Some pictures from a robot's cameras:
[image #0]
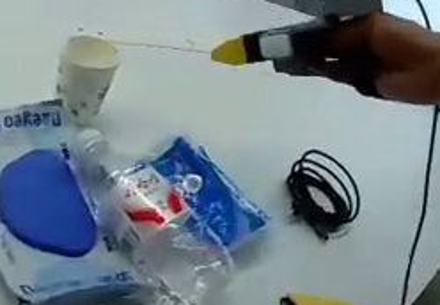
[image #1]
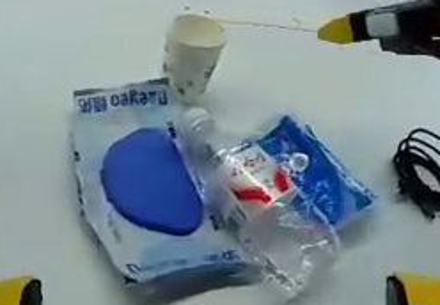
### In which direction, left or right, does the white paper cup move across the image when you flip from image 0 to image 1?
Right.

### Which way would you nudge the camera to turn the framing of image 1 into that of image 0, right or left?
Right.

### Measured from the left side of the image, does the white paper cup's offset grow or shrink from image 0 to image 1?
Grow.

